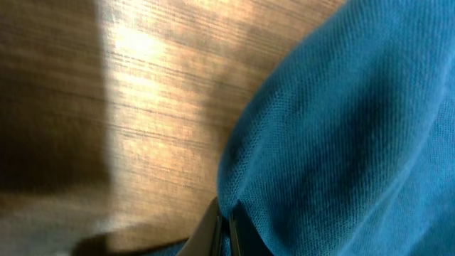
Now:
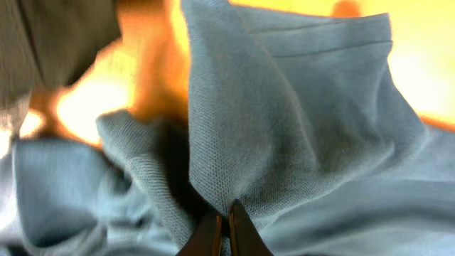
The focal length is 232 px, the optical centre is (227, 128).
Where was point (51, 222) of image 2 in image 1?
out of view
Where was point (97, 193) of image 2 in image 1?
out of view
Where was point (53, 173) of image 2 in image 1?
out of view
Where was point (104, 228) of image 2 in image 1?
out of view
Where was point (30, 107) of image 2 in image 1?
out of view
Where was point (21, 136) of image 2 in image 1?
out of view
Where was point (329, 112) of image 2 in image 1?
out of view
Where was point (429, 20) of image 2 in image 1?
out of view
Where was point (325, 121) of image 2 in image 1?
out of view
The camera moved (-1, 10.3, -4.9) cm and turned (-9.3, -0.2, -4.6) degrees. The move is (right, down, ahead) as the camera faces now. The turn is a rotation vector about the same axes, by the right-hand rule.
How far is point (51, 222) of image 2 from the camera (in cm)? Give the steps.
In image 1: out of view, so can't triangulate
Estimated depth ≈ 19.0 cm
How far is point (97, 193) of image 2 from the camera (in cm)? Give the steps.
In image 1: out of view, so can't triangulate
Estimated depth ≈ 19.0 cm
